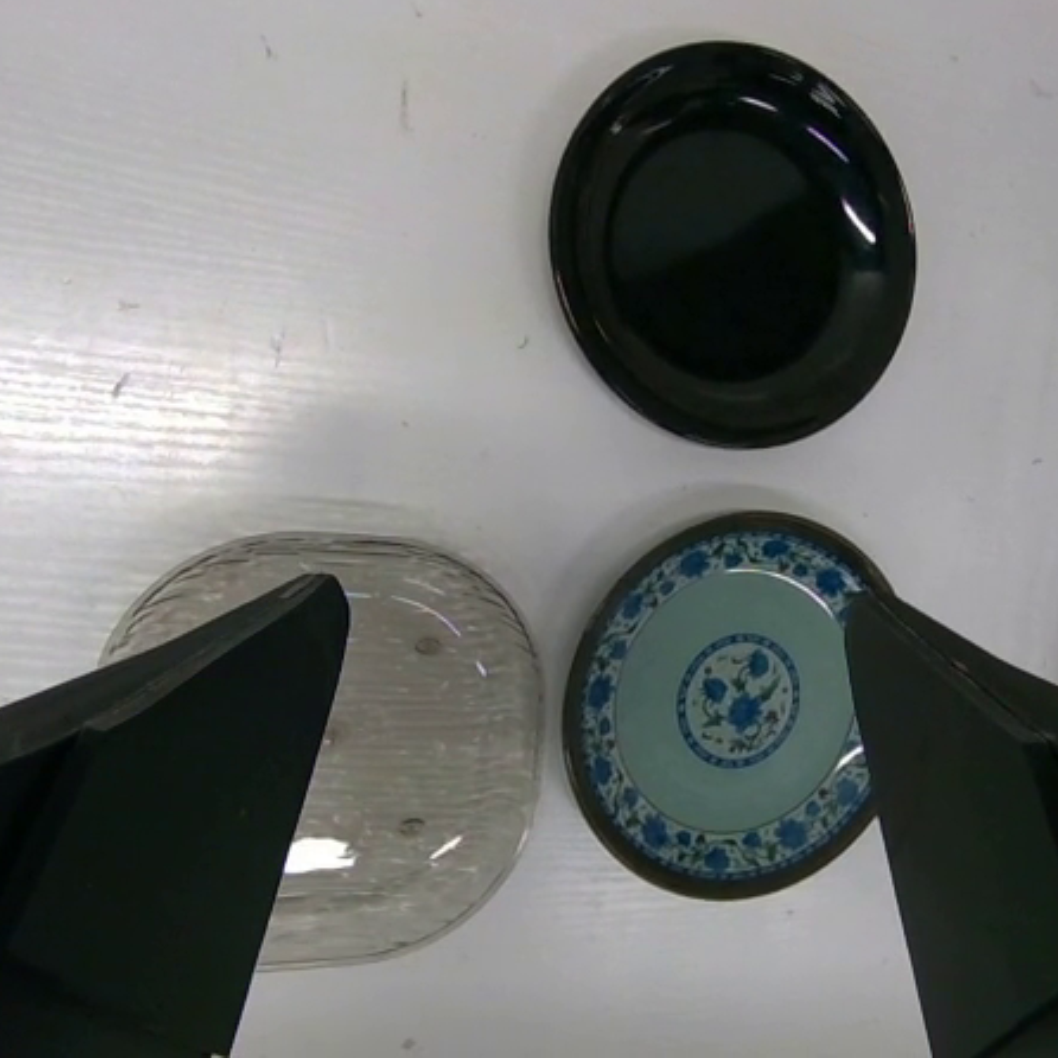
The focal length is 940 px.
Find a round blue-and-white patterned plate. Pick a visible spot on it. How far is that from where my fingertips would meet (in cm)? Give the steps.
Where the fingertips would meet: at (590, 601), depth ≈ 14.9 cm
Round blue-and-white patterned plate: at (715, 760), depth ≈ 36.8 cm
Forward = object depth - fingertip depth = 36.8 - 14.9 = 21.9 cm
Right of the fingertips ≈ 4.0 cm
Down from the fingertips ≈ 8.7 cm
Distance = sqrt(forward^2 + right^2 + down^2) = sqrt(21.9^2 + 4.0^2 + 8.7^2) = 23.9 cm
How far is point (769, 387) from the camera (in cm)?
36.1
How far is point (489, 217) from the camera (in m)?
0.332
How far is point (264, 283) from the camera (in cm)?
30.9
